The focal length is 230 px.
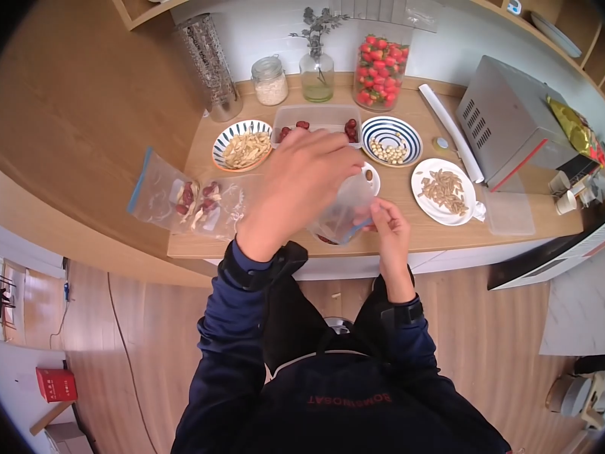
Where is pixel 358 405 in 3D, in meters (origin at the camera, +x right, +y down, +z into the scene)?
(0.078, 0.258, 0.254)

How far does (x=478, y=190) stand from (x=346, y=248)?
41.7 centimetres

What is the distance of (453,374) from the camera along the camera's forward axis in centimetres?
97.0

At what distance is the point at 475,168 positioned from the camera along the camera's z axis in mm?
494

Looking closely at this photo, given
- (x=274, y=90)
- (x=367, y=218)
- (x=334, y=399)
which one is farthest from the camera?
(x=274, y=90)

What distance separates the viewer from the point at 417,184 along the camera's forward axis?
0.514 meters

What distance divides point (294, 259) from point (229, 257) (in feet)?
0.258

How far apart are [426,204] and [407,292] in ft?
0.807

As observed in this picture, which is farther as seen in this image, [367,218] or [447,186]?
[447,186]

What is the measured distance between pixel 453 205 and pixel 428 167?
12.0 centimetres

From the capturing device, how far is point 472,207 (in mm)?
470

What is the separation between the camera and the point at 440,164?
1.733 feet

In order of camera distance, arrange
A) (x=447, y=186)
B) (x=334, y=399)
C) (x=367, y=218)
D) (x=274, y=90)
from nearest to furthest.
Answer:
(x=334, y=399) < (x=367, y=218) < (x=447, y=186) < (x=274, y=90)

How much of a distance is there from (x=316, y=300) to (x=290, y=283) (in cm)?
47.6

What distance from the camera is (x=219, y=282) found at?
273 millimetres

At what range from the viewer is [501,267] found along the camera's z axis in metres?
1.066

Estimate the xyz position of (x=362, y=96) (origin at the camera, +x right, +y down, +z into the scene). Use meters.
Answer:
(0.176, -0.392, 0.603)

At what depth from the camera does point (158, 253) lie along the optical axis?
0.510 meters

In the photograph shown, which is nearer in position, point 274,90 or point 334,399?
point 334,399

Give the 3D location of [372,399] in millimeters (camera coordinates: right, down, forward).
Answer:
(102, 260, 266)

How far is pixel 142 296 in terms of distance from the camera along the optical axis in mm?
1207

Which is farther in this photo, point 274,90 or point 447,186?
point 274,90

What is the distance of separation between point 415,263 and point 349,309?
51.2 centimetres
